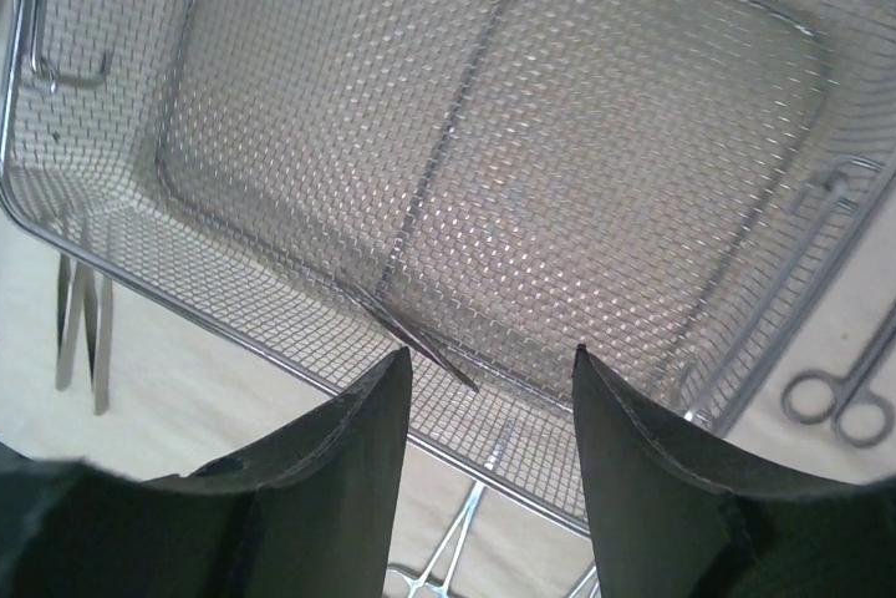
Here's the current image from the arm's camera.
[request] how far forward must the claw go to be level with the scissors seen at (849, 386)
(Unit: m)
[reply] 0.049 m
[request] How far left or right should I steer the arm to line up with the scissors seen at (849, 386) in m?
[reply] Right: 0.175 m
